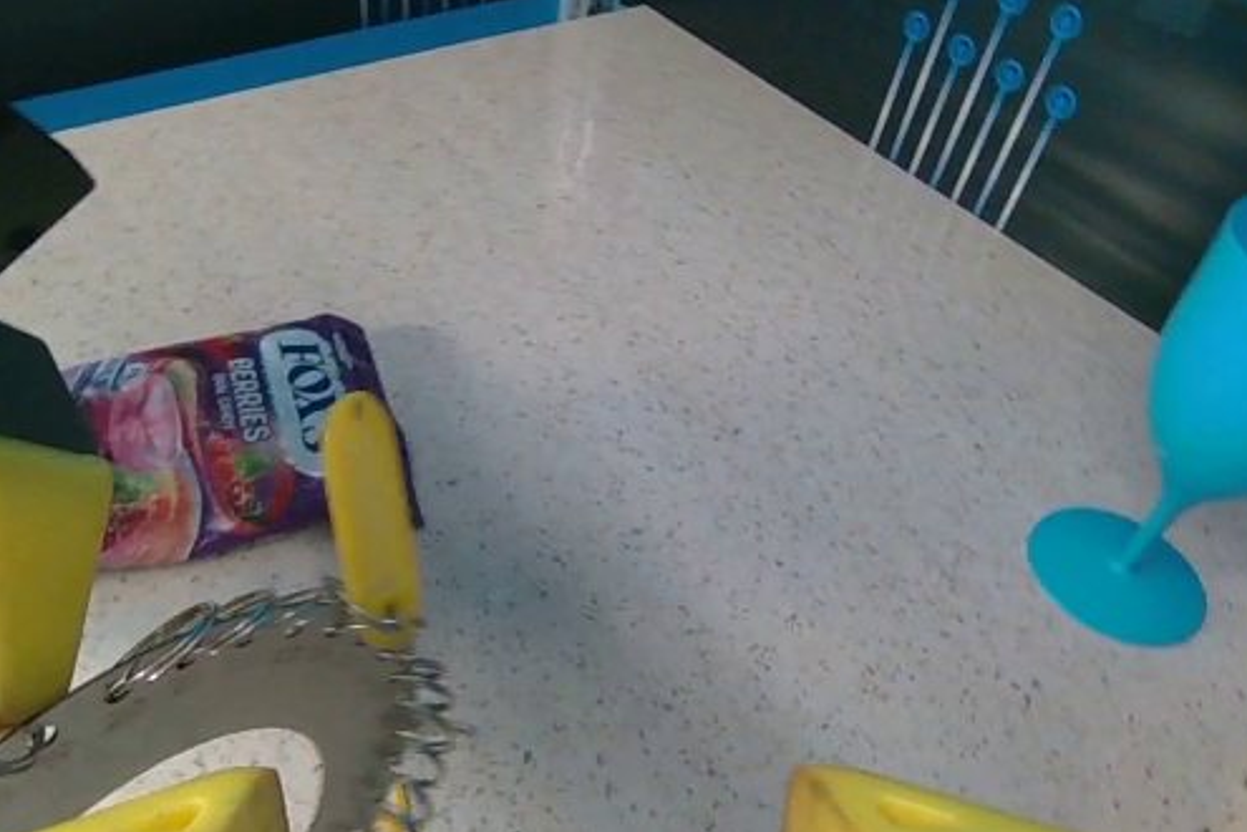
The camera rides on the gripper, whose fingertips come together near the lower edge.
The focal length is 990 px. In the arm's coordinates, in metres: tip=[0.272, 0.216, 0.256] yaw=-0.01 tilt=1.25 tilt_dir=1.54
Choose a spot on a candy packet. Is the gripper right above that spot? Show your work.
Candy packet: at (215, 429)
Going straight down, the gripper lands: below the image
Error right in the image: about -0.120 m
Error up in the image: about 0.264 m
Image right, in the arm's axes = (cos(yaw), sin(yaw)) = (cos(-0.01), sin(-0.01)) = (1.000, -0.010)
Image up, in the arm's axes = (-sin(yaw), cos(yaw)) = (0.010, 1.000)
Move = error right * image right + error up * image up = -0.120 * (1.000, -0.010) + 0.264 * (0.010, 1.000) = (-0.117, 0.265) m
New position = tip + move = (0.272, 0.216) + (-0.117, 0.265) = (0.155, 0.481) m
Distance to move = sqrt((-0.117)^2 + 0.265^2) = 0.290 m
Lined up (within 0.02 m)? 0.290 >= 0.02, so no
